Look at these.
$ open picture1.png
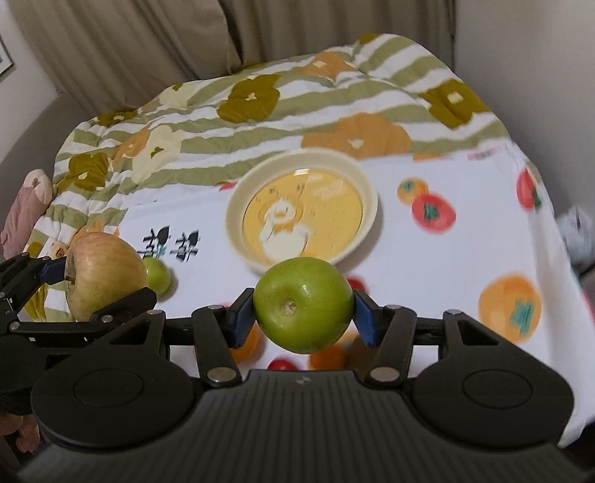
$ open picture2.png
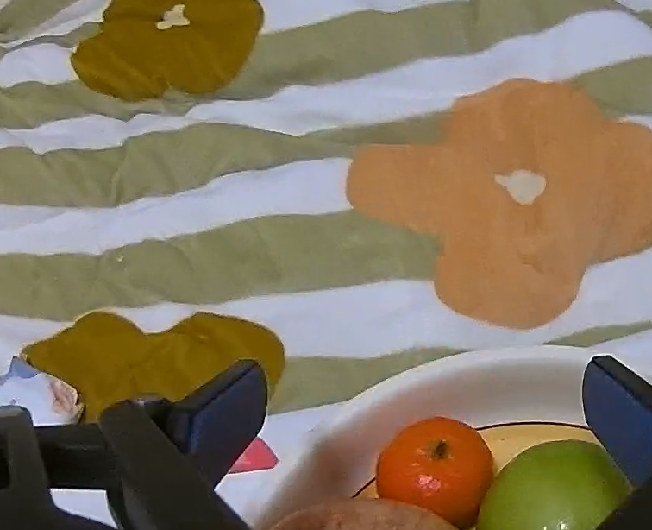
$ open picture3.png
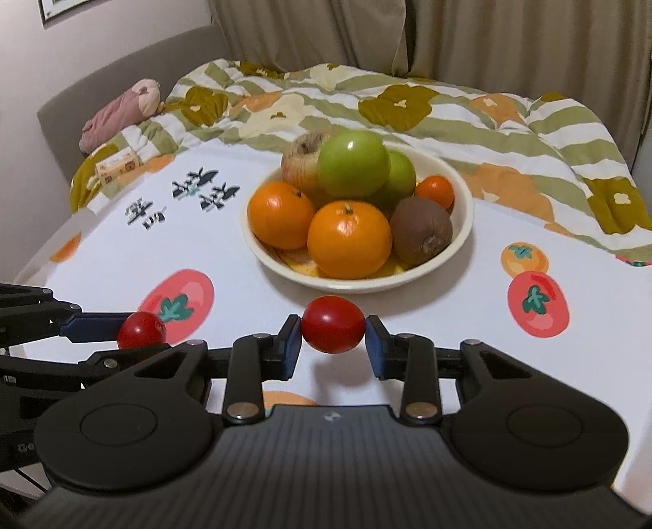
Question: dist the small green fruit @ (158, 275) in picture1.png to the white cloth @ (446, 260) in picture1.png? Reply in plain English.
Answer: Around 36.3 cm, point to point.

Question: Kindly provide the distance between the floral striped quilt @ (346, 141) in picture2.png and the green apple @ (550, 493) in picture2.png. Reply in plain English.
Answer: Approximately 46.8 cm.

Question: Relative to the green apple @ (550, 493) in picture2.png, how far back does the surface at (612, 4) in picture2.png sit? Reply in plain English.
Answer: 43.7 cm.

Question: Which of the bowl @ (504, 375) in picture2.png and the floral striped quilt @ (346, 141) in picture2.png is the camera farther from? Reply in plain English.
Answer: The floral striped quilt, it's more distant.

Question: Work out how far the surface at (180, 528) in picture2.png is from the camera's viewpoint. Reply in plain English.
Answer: The depth is 7.2 cm.

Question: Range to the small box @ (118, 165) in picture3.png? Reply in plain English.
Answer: Roughly 79.9 cm.

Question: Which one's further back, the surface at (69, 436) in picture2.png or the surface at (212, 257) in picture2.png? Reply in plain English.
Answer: The surface at (212, 257) in picture2.png is the farther one.

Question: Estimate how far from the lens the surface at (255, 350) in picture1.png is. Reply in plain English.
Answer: The depth is 28.5 cm.

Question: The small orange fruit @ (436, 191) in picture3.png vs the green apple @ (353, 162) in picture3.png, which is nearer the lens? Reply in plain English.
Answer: That would be the green apple.

